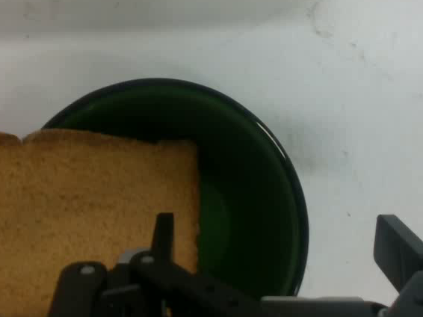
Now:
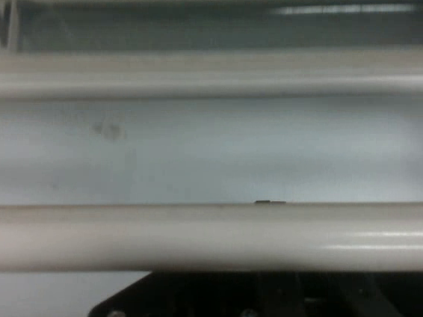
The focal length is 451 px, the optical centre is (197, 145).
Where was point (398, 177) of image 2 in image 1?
out of view
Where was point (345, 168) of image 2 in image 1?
out of view
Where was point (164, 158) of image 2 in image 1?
out of view
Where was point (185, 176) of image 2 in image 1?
out of view
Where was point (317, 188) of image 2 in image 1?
out of view
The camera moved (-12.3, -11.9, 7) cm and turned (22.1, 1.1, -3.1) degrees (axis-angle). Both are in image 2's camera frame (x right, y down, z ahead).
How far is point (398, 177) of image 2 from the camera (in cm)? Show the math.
Same point in image 1: out of view, so can't triangulate
Depth: about 30.4 cm
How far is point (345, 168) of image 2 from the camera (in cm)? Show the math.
Same point in image 1: out of view, so can't triangulate
Depth: about 30.8 cm
